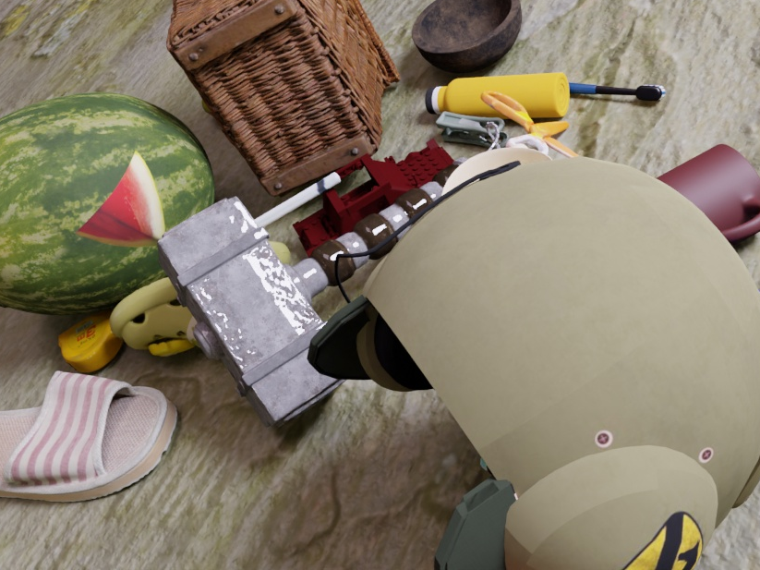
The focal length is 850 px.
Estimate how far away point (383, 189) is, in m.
0.780
